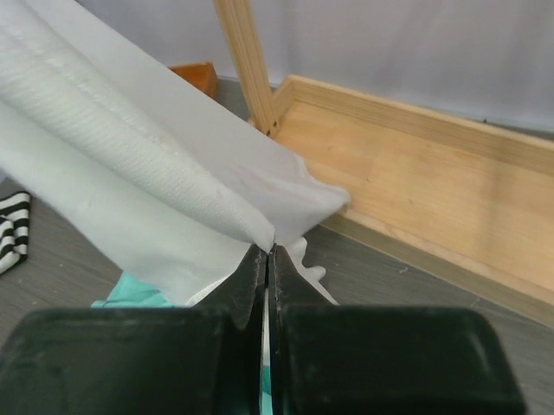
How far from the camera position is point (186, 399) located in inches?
1.16

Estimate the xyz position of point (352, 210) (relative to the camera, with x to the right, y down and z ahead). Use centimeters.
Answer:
(10.7, -0.1, 45.5)

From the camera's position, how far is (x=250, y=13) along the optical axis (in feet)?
1.430

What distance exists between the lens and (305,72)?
0.674m

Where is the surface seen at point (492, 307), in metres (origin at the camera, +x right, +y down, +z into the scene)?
(0.270, 0.118, 0.412)

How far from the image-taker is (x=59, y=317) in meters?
0.033

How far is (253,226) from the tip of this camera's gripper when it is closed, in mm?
13

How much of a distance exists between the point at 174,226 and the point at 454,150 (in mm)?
505

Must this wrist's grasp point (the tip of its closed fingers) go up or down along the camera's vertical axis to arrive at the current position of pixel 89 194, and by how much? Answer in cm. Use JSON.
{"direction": "up", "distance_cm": 2.6}

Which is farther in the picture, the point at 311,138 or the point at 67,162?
the point at 311,138

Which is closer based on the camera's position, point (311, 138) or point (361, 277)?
point (361, 277)

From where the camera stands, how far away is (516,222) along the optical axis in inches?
18.06

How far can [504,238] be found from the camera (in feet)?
1.478

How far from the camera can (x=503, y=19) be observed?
1.529ft

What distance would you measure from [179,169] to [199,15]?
639 millimetres

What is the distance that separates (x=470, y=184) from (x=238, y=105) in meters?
0.446

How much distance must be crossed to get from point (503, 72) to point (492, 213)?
0.760 feet

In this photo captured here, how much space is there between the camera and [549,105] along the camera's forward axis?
53.5cm

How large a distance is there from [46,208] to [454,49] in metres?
0.749

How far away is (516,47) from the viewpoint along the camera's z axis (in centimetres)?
48.7

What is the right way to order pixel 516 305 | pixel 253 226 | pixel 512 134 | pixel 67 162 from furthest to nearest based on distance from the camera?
pixel 512 134
pixel 516 305
pixel 67 162
pixel 253 226

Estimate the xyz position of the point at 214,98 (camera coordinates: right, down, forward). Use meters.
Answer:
(-0.122, -0.236, 0.712)

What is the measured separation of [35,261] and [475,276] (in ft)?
2.151

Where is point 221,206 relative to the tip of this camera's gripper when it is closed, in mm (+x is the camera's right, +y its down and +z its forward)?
(-20, -20, -4)

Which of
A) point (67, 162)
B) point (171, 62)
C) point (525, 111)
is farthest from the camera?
point (171, 62)

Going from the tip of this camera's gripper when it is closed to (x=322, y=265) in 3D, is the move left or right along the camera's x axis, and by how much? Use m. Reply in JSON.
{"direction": "right", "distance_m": 0.072}

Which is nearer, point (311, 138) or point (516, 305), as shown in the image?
point (516, 305)
